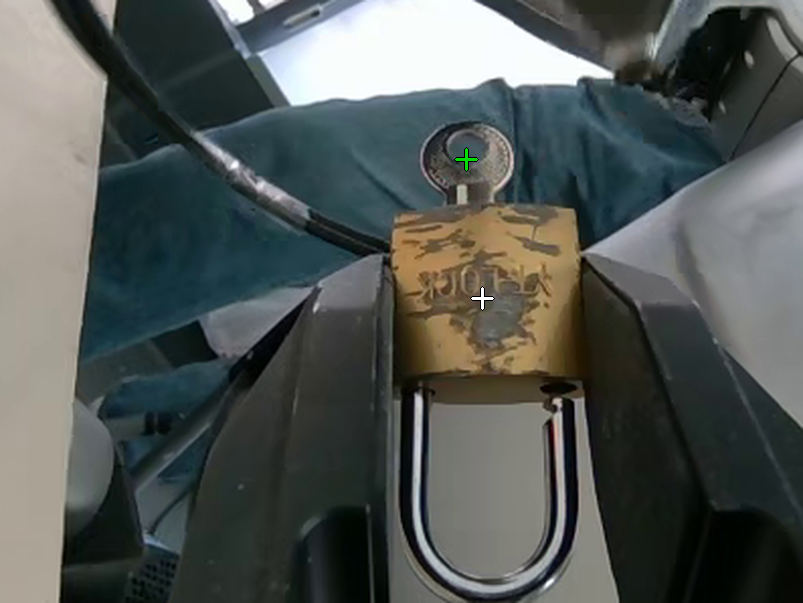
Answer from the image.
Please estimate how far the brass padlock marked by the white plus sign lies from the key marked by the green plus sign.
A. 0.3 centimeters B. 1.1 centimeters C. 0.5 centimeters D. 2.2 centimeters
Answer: D.
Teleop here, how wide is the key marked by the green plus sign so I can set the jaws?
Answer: 1.2 centimeters
